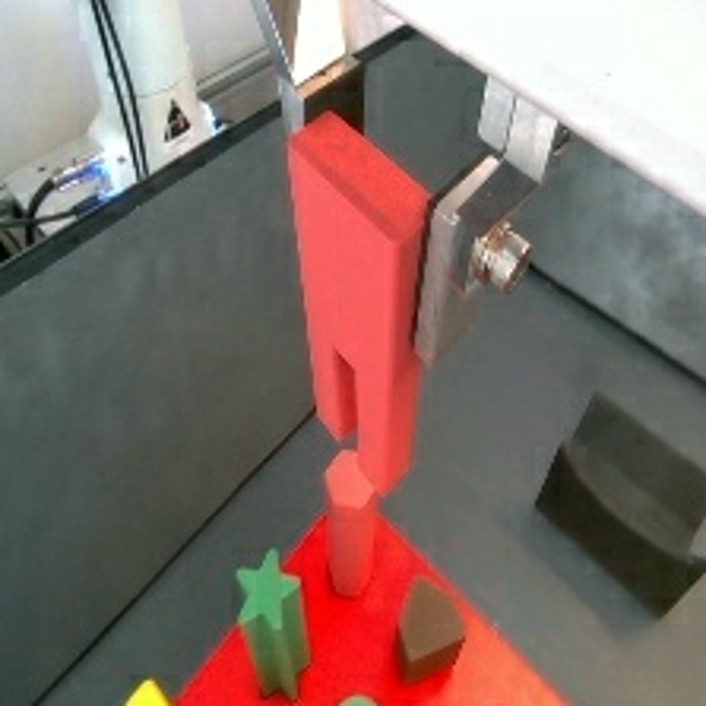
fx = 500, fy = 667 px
Q1. the depth at the surface at 267,61, in cm? Number only.
A1. 100.9

Q2. Please compare the surface at 30,188 and the surface at 558,45 and say which is nearer to the camera.
A2. surface at 558,45

Q3. What's the length of the vector from the surface at 558,45 to the surface at 14,334, in cm? Number only.
A3. 41.5

